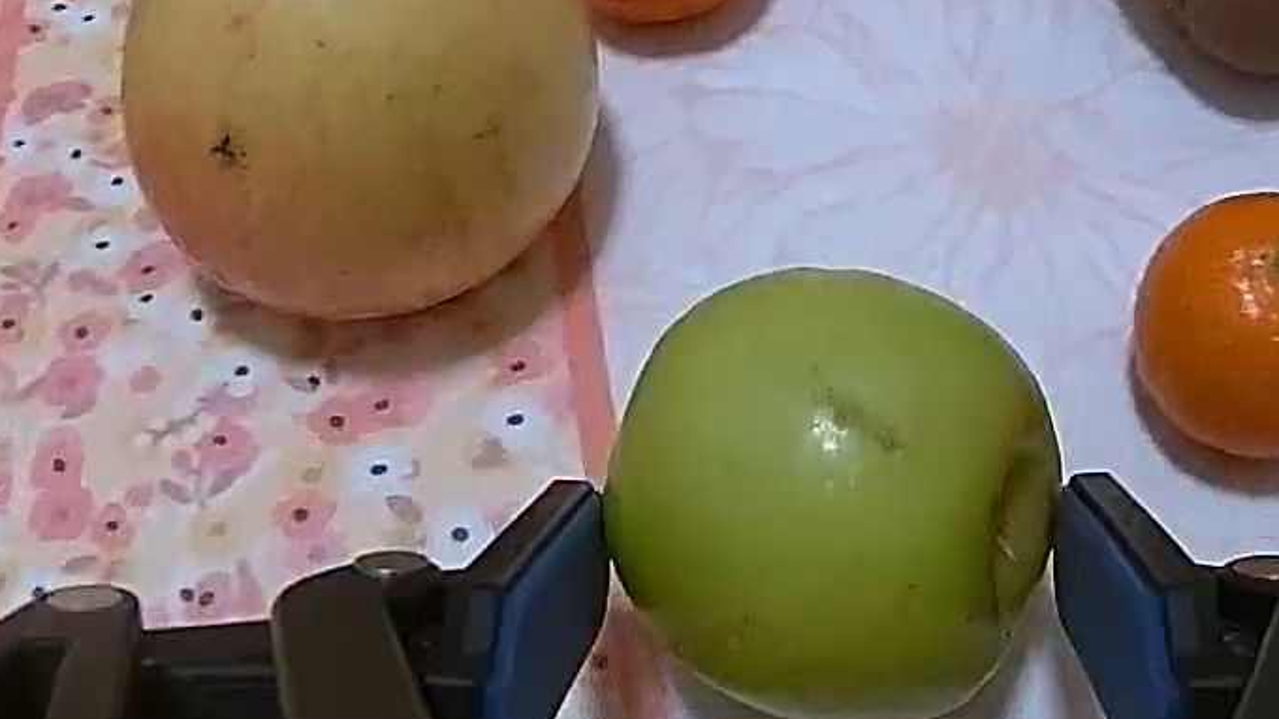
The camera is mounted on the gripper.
> In this gripper camera view, is the green apple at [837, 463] too wide to fit between fingers that open to 0.8 inches?
Yes.
> Horizontal centring check: should the green apple move left or right, with the camera held still?
Left.
